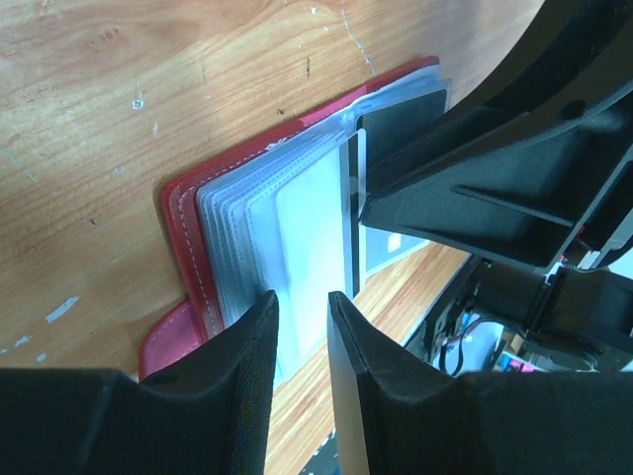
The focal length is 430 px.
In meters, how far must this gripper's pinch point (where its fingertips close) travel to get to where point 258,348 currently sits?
0.049

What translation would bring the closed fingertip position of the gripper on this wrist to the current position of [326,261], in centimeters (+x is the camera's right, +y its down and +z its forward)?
(1.0, -1.0, 2.6)

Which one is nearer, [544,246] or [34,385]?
[34,385]

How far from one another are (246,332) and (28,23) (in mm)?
76

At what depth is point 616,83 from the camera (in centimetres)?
14.0

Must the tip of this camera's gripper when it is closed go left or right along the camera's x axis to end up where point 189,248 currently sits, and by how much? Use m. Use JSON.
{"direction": "left", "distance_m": 0.032}

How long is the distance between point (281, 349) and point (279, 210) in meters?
0.059

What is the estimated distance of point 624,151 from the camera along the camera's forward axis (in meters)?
0.150

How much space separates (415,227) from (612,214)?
0.078 metres

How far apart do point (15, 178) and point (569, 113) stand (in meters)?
0.167

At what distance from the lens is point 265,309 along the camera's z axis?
0.119 metres

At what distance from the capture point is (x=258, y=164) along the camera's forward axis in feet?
0.436

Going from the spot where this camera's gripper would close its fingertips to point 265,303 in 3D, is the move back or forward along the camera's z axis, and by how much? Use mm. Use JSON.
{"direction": "back", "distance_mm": 26}

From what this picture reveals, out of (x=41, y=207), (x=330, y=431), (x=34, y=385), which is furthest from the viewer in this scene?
(x=330, y=431)

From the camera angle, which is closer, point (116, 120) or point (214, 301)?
point (116, 120)

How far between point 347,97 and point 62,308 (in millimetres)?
121

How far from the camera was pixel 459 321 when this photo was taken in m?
0.423

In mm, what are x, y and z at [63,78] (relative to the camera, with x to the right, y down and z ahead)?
(-53, -33, 87)

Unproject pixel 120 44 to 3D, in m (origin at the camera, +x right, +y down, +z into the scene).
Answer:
(-0.044, -0.043, 0.093)

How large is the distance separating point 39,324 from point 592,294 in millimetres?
406

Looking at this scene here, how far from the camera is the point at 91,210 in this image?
0.331ft

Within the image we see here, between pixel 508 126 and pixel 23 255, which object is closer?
pixel 23 255

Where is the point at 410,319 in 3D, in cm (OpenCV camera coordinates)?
(7.6, 6.6, 34.7)

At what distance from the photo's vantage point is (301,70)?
143 mm

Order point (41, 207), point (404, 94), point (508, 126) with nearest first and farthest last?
point (41, 207) → point (508, 126) → point (404, 94)

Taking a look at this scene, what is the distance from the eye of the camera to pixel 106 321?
11.5 centimetres

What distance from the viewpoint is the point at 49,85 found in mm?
85
